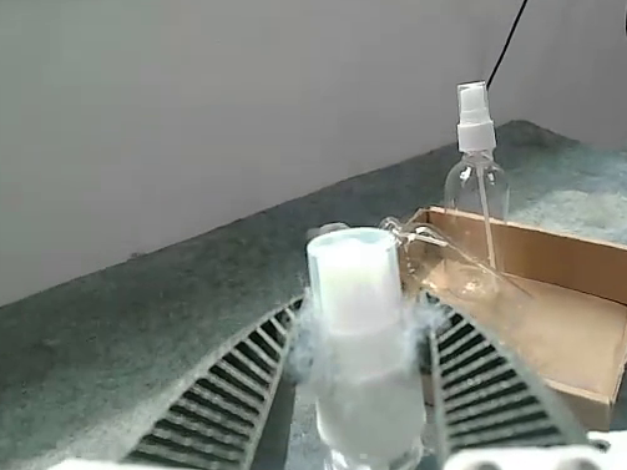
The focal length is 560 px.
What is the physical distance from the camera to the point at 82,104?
0.43 metres

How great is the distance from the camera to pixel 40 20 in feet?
1.30

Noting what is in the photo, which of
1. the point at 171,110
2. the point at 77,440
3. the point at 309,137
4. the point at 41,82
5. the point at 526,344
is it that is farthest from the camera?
the point at 309,137

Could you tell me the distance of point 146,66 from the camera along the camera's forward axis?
1.474 ft

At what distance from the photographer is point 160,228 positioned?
1.650 feet

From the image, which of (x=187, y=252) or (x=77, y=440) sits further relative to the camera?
(x=187, y=252)

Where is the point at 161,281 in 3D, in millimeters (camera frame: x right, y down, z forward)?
(-123, 37, 462)

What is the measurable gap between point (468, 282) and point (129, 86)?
0.30 meters

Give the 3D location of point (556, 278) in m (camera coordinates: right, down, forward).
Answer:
(0.174, 0.031, 0.396)

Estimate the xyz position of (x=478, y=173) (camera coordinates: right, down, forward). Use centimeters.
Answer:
(10.5, -3.9, 35.5)

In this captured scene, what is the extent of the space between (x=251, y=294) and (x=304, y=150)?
0.637ft

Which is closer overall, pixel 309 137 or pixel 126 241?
pixel 126 241

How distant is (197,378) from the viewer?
0.10 meters

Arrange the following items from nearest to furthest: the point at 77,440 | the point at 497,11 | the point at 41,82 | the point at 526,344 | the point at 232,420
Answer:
the point at 232,420 < the point at 77,440 < the point at 526,344 < the point at 41,82 < the point at 497,11

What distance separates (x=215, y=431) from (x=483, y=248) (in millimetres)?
330

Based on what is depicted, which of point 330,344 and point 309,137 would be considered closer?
point 330,344

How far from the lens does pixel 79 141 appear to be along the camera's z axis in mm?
437

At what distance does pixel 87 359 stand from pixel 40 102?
0.608ft

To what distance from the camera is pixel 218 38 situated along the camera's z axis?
47.8 centimetres

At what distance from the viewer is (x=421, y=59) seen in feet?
2.09

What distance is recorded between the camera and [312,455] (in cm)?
30.1

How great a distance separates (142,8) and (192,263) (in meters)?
0.20

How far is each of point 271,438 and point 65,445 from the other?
268 millimetres
